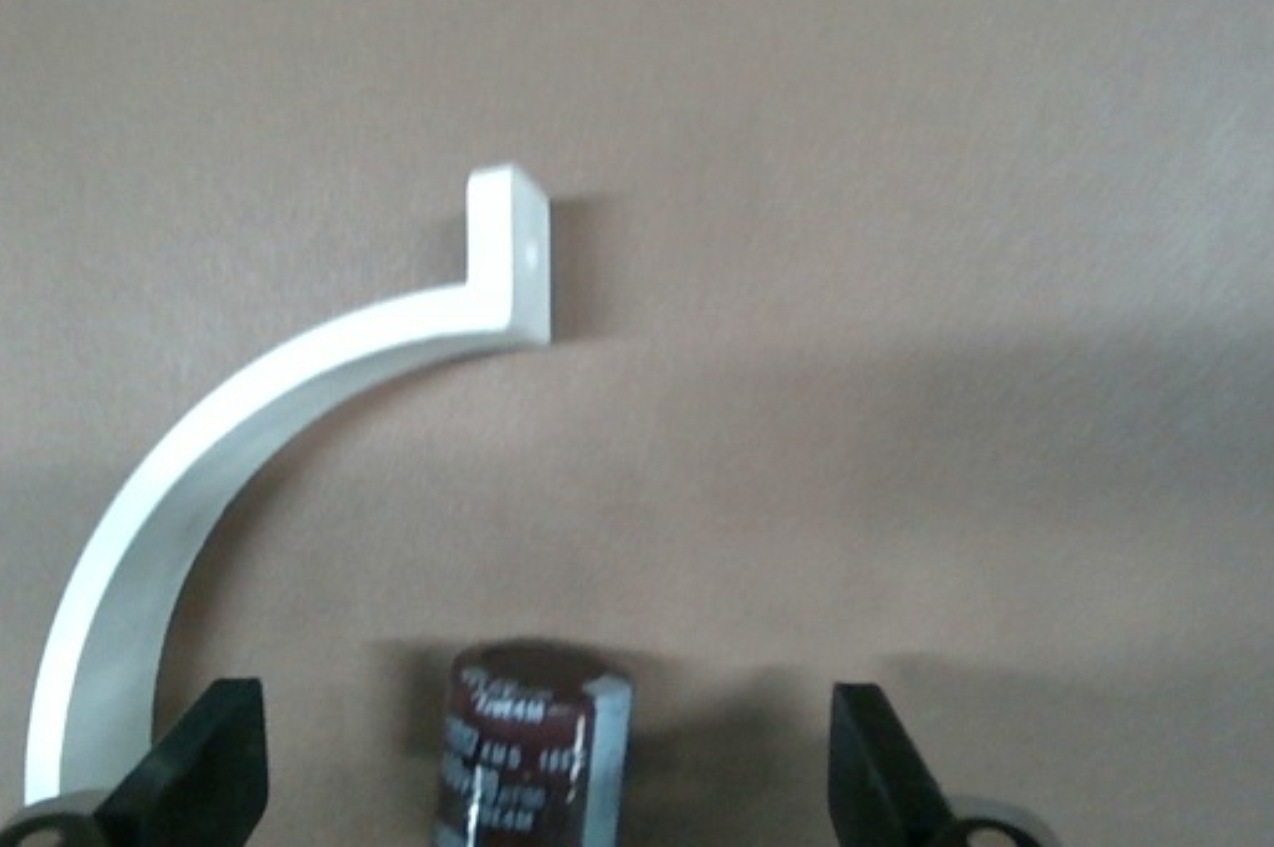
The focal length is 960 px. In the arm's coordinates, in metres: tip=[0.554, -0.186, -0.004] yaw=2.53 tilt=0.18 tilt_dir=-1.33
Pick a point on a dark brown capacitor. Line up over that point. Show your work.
Dark brown capacitor: pixel (526, 796)
Going straight down, the gripper lands at: (547, 735)
Gap right in the picture ≈ 0.001 m
Gap up in the picture ≈ 0.000 m
Picture right, in the arm's axes = (cos(yaw), sin(yaw)) = (cos(2.53), sin(2.53)) = (-0.819, 0.574)
Picture up, in the arm's axes = (-sin(yaw), cos(yaw)) = (-0.574, -0.819)
Move = gap right * picture right + gap up * picture up = 0.001 * (-0.819, 0.574) + 0.000 * (-0.574, -0.819) = (-0.001, 0.001) m
Target = tip + move = (0.554, -0.186) + (-0.001, 0.001) = (0.553, -0.185) m
Length of the move = sqrt((-0.001)^2 + 0.001^2) = 0.001 m
Lined up before the move (within 0.02 m)? 0.001 < 0.02, so yes
